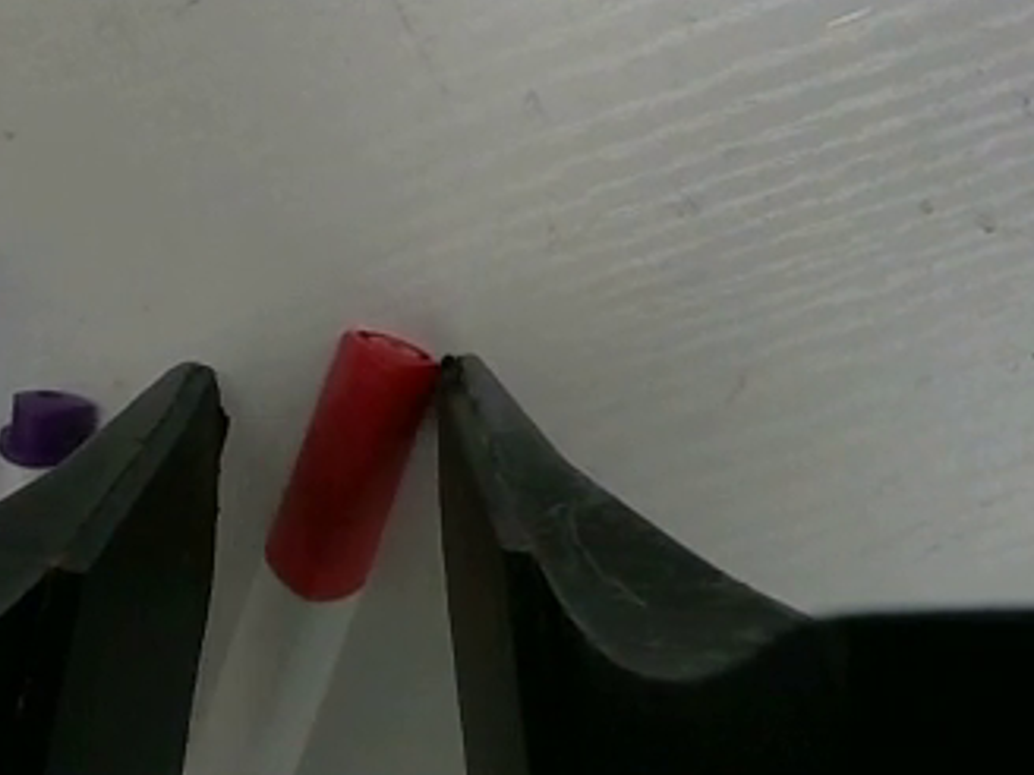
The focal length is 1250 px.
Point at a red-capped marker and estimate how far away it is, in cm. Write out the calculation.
Pixel: (335, 515)
Edge pixels: (231, 638), (332, 674)
Apparent span = √((332 − 231)² + (674 − 638)²) = 107 px
Actual span ≈ 1.3 cm
Depth = focal length × actual span ÷ apparent span = 1250 × 1.3 ÷ 107 = 15.2 cm
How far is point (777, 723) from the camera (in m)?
0.036
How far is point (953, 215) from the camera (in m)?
0.143
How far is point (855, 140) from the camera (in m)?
0.143
